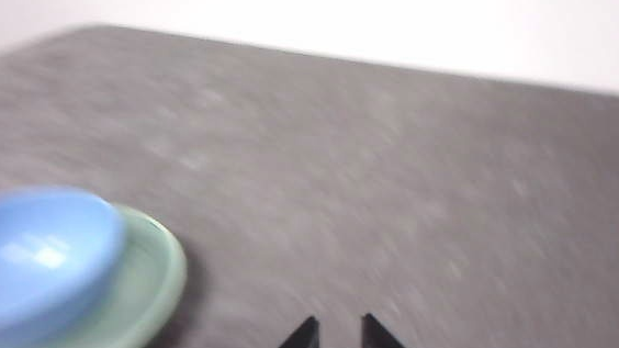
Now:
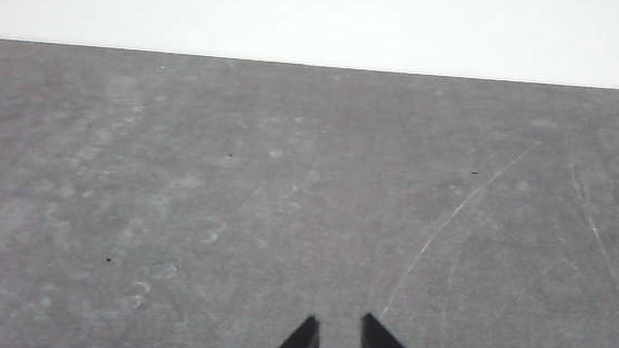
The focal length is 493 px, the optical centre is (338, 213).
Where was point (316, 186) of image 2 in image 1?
[566, 230]
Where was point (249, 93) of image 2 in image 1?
[498, 114]
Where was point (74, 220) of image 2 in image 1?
[341, 232]
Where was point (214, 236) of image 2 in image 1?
[459, 270]
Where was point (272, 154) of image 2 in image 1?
[519, 186]
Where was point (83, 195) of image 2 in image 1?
[348, 209]
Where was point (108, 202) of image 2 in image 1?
[367, 219]
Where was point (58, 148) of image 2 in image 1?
[329, 160]
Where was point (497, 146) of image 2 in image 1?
out of view
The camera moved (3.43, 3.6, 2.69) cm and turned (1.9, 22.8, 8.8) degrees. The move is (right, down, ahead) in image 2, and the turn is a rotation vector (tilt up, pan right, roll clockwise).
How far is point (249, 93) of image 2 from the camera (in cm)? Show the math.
In image 1: (498, 114)
Lens distortion: small
Corrected for the turn = (498, 114) rotated by (-1.9, -22.8, -8.8) degrees = (282, 127)
Shift in y = 127 - 93 = 34 px
Pixels from centre = 127 - 213 = -86 px
Depth = (focal length * move down - pixels from centre * move ahead) / shift = (493 * 3.6 - (-86) * 2.69) / 34 = (1774.8 - (-231.34)) / 34 = 2006.14 / 34 = 59.0 cm
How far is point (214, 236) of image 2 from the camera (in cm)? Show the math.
In image 1: (459, 270)
Lens distortion: small
Corrected for the turn = (459, 270) rotated by (-1.9, -22.8, -8.8) degrees = (269, 282)
Shift in x = 269 - 214 = 55 px
Pixels from centre = 269 - 338 = -69 px
Depth = (focal length * move right - pixels from centre * move ahead) / shift = (493 * 3.43 - (-69) * 2.69) / 55 = (1690.99 - (-185.61)) / 55 = 1876.6 / 55 = 34.1 cm
